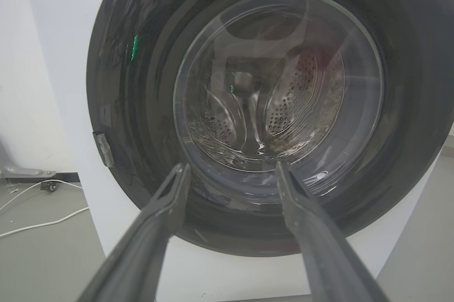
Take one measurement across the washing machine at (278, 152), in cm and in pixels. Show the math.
Actual span ≈ 53.9 cm
Edge pixels: (74, 152), (438, 152)
Span in pixels = 438 − 74 = 364 px
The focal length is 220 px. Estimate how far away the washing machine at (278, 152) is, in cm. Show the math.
Distance from the camera = focal length × actual span / span in pixels = 220 × 53.9 / 364 = 32.6 cm
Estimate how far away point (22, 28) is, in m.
0.706
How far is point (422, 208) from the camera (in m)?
0.876
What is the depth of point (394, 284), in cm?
59.3
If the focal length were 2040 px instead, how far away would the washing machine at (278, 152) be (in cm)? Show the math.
Distance from the camera = focal length × actual span / span in pixels = 2040 × 53.9 / 364 = 302.1 cm
